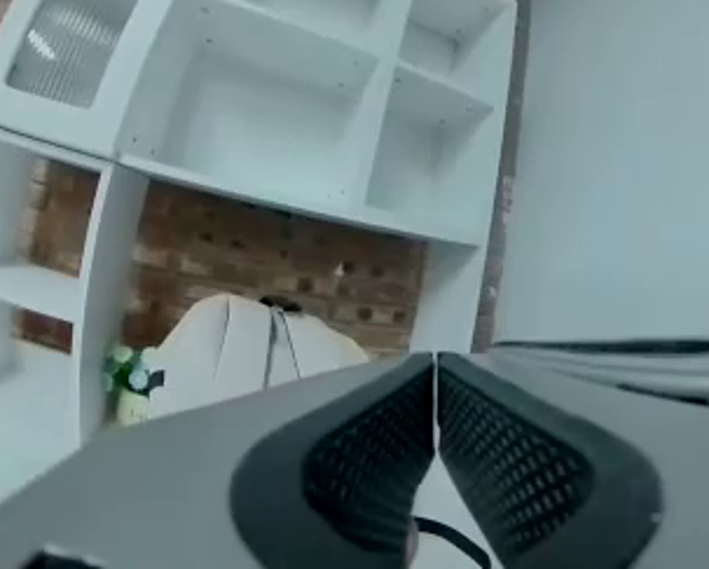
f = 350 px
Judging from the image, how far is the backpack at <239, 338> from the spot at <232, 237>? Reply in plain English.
The 3D distance between the backpack at <239, 338> and the spot at <232, 237> comes to 0.395 m.

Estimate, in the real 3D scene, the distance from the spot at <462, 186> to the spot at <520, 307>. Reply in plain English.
Measured in 3D, the distance from the spot at <462, 186> to the spot at <520, 307> is 0.468 m.

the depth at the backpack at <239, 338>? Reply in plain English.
From the viewpoint of this photo, the backpack at <239, 338> is 0.537 m away.

